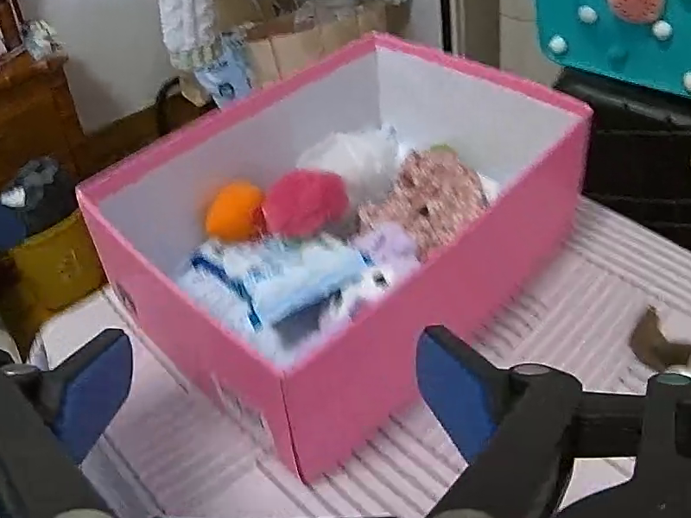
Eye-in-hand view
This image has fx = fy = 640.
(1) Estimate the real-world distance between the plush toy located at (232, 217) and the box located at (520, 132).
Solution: 22.1 cm
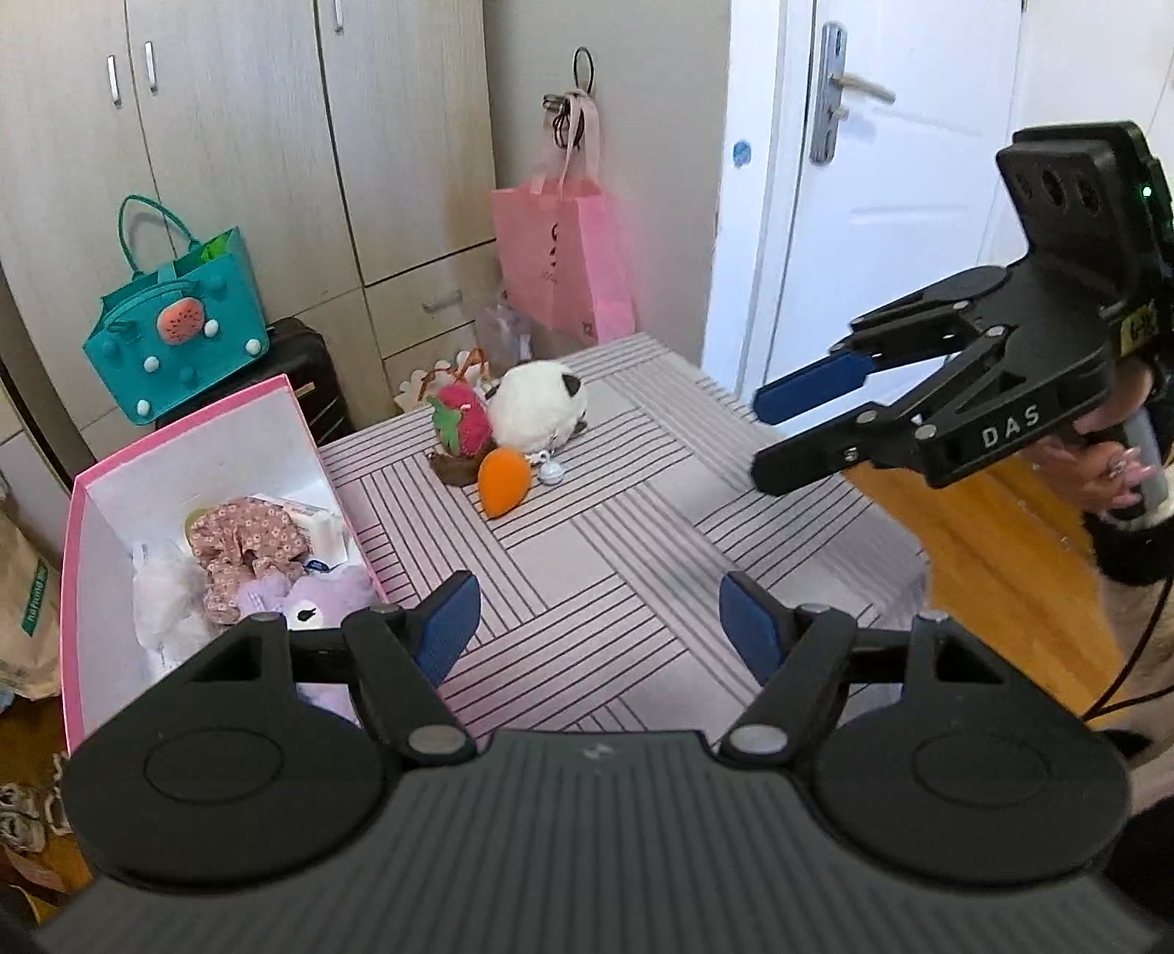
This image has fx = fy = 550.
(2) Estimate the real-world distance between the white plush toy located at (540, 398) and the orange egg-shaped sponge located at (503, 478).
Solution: 6.9 cm
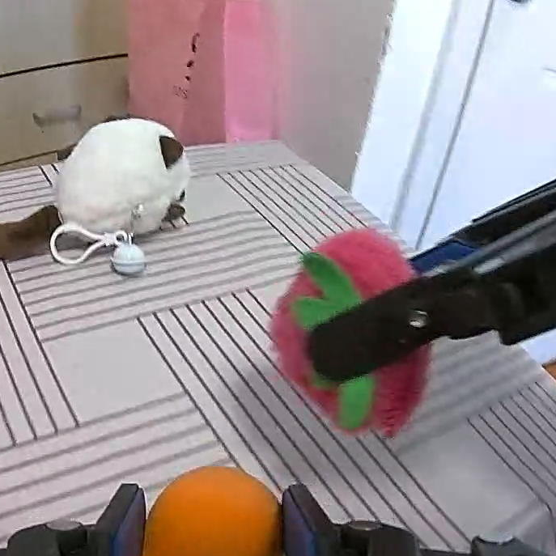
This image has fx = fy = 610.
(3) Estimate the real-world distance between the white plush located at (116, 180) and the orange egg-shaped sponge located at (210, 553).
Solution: 25.0 cm
